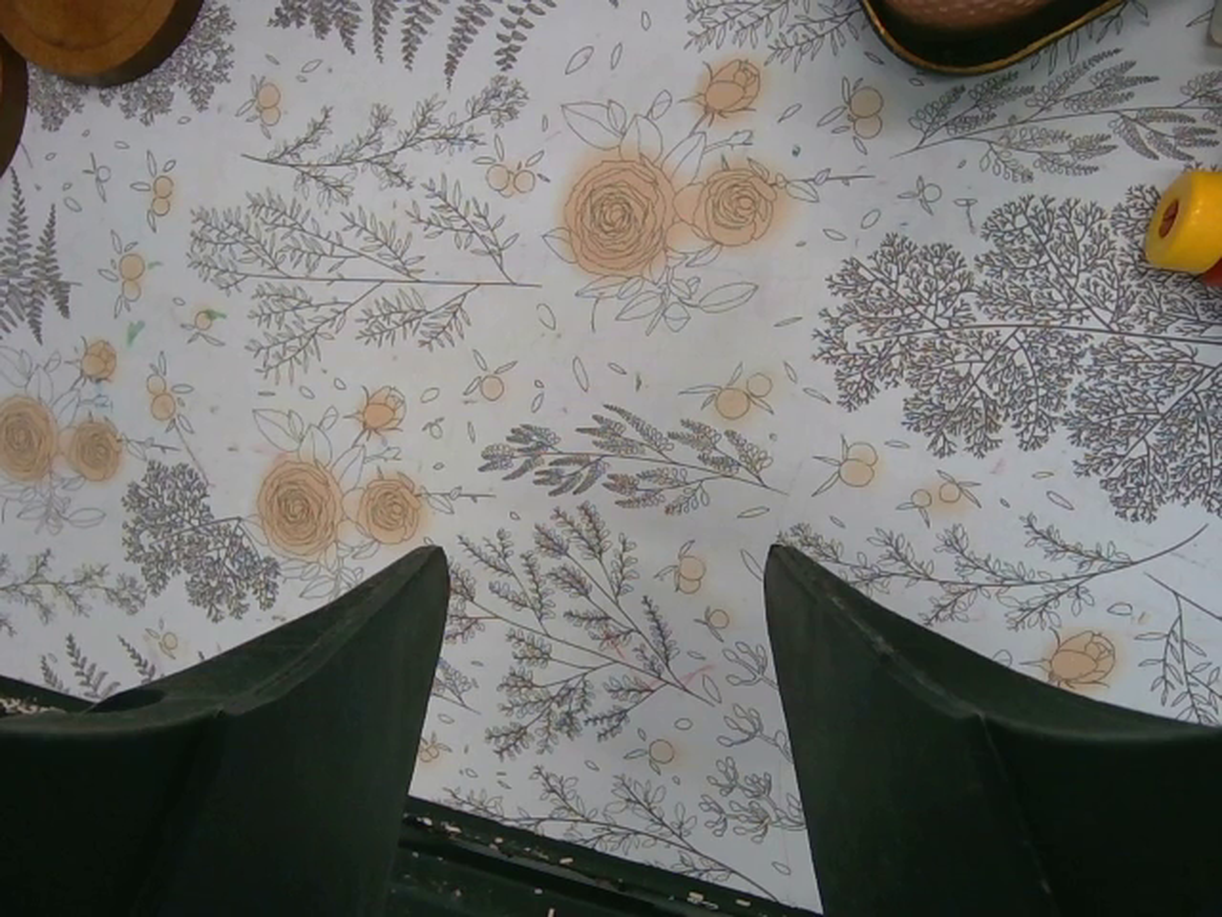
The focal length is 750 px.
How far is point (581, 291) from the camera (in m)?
0.27
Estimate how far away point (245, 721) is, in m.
0.07
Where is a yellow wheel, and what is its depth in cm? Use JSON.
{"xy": [1186, 228], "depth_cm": 20.3}
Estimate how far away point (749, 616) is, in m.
0.26
